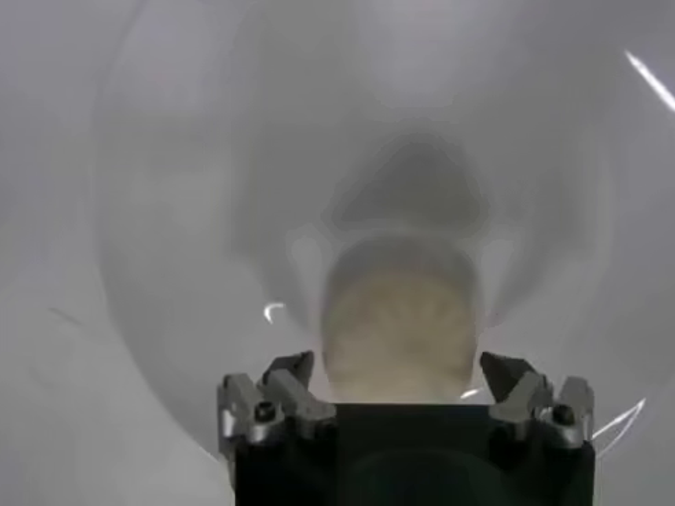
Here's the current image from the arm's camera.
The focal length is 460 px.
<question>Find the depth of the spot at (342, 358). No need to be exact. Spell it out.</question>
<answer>twenty-five centimetres</answer>
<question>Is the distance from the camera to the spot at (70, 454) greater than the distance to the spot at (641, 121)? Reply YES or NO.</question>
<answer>YES</answer>
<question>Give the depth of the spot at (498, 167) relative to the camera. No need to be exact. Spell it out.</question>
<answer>twenty-four centimetres</answer>
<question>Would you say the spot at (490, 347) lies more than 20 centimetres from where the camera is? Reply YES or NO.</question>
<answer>YES</answer>
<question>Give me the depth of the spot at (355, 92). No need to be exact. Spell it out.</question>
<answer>twenty-three centimetres</answer>
